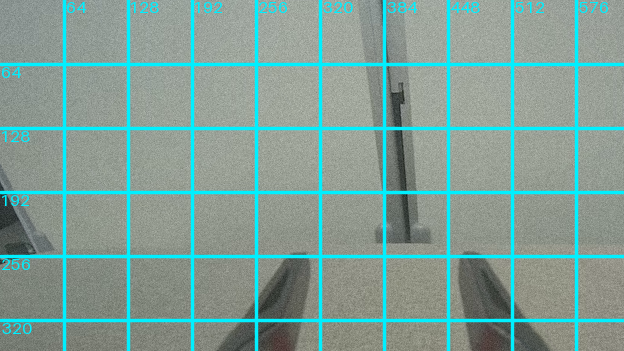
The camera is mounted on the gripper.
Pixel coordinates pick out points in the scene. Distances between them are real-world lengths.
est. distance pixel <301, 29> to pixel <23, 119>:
709 millimetres
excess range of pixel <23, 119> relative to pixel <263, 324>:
887 millimetres
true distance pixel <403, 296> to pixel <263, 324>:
236 millimetres
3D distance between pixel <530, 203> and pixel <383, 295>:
447 millimetres
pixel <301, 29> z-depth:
670 millimetres
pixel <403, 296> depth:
289 millimetres
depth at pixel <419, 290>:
294 millimetres
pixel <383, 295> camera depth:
297 millimetres
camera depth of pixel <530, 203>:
602 millimetres
